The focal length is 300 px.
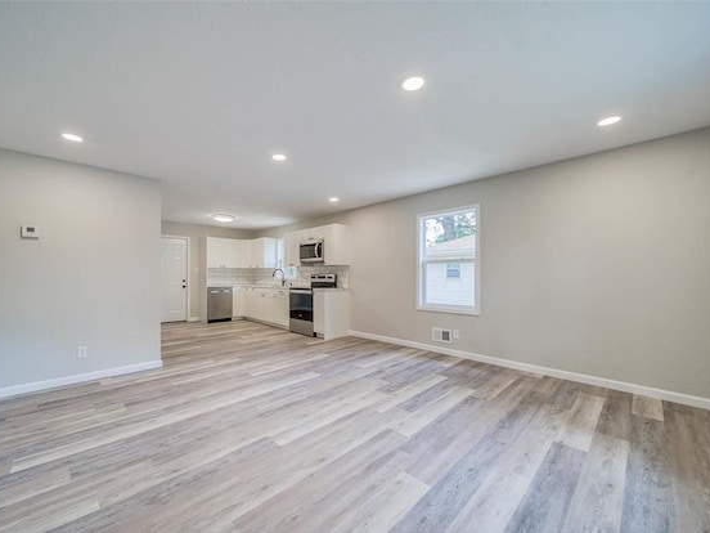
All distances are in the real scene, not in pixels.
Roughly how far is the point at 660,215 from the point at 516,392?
86.6 inches

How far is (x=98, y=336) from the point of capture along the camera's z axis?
337cm

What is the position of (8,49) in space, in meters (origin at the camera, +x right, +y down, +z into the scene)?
(-1.96, -1.22, 1.58)

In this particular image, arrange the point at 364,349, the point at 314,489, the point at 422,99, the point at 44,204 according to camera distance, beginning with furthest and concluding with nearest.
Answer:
1. the point at 364,349
2. the point at 44,204
3. the point at 422,99
4. the point at 314,489

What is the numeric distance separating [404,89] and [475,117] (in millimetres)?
779

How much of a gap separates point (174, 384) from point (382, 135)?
3414 millimetres

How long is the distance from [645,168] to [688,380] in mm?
2040

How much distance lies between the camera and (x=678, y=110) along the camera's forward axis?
261cm

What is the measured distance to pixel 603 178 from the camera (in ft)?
11.3

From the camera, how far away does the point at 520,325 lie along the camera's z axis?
13.0 feet

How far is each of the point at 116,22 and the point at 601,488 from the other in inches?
144

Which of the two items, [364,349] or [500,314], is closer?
[500,314]

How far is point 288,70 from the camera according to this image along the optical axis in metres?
1.88

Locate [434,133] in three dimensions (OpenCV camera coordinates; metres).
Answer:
(0.71, -1.22, 2.85)

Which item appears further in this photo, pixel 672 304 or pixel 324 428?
pixel 672 304

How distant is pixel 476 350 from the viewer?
435 centimetres

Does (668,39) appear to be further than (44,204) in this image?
No

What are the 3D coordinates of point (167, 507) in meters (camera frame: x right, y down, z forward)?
(-0.99, 1.27, 1.54)

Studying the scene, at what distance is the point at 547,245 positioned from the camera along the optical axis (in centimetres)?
378

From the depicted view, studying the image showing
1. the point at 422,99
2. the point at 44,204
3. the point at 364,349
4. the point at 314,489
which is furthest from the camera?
the point at 364,349

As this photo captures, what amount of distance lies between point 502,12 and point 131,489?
127 inches

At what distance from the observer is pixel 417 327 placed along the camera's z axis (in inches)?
196

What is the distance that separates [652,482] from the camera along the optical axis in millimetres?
1942
